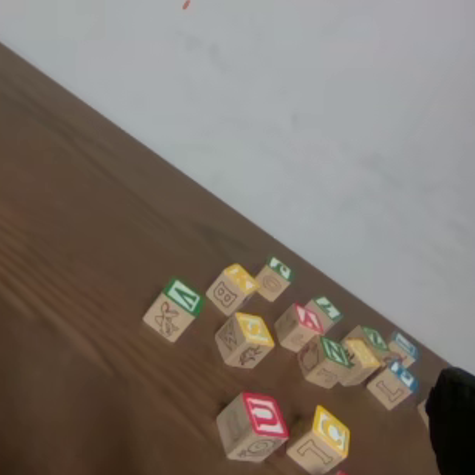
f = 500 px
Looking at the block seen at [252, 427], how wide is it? ~0.04 m.
